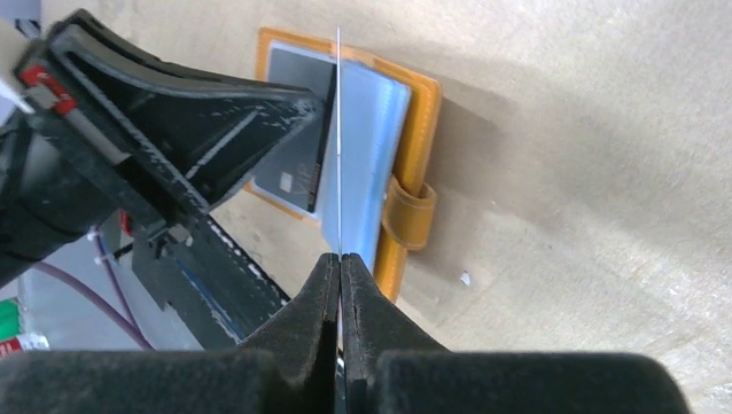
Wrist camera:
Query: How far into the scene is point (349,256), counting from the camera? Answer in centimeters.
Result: About 13.9 cm.
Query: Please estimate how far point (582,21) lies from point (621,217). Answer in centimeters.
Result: About 7.3 cm.
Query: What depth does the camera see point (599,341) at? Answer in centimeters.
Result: About 20.0 cm.
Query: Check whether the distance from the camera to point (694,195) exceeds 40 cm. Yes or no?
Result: No.
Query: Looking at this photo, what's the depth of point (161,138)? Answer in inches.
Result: About 8.9 in.
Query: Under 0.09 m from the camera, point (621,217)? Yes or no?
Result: No.
